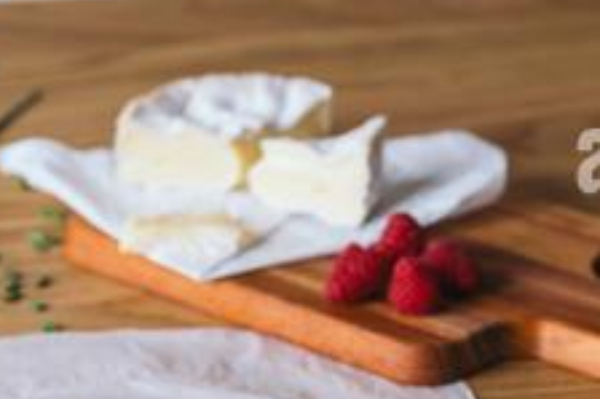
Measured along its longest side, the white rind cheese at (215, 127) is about 0.1 m.
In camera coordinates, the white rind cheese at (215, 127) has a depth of 1.5 m.
